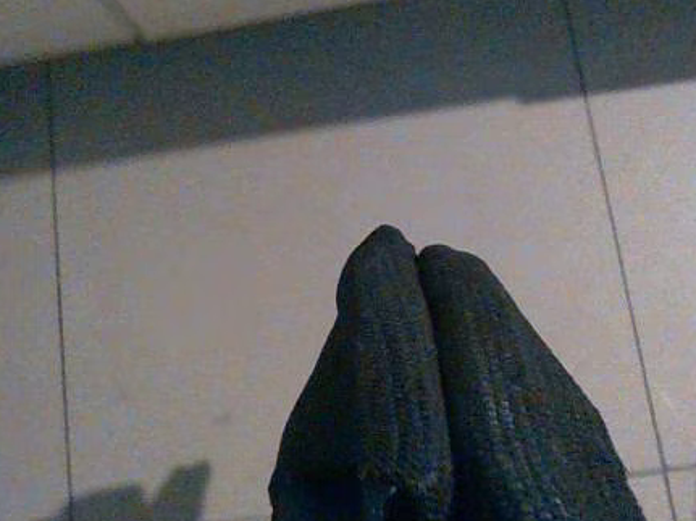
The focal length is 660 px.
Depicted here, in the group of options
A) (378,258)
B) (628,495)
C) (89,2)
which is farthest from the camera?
(89,2)

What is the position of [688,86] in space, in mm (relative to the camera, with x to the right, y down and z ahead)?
(336, -172, 627)

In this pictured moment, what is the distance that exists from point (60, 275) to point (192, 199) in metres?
0.154

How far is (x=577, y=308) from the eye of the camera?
61.8 cm

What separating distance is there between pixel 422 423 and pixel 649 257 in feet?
2.038

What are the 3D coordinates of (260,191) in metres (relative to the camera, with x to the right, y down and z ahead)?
(-0.087, -0.070, 0.662)

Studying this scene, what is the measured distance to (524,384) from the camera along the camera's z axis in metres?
0.068

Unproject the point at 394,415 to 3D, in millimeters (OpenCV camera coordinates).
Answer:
(4, 14, 63)

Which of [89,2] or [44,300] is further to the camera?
[44,300]

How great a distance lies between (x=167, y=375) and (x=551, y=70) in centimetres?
48.4

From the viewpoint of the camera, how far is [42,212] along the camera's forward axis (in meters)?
0.682

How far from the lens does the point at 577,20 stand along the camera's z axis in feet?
2.105

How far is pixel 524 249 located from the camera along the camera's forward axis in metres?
0.628

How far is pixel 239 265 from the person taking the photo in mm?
658

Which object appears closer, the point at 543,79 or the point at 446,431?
the point at 446,431

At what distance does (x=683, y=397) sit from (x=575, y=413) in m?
0.614

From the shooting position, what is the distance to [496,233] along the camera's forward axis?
632 millimetres

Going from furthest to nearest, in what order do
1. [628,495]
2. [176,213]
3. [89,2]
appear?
1. [176,213]
2. [89,2]
3. [628,495]

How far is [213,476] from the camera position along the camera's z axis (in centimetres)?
64.0

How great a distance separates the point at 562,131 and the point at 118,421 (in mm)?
518

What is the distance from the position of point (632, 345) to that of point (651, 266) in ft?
0.253

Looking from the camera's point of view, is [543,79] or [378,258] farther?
[543,79]

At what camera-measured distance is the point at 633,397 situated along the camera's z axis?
1.988 ft
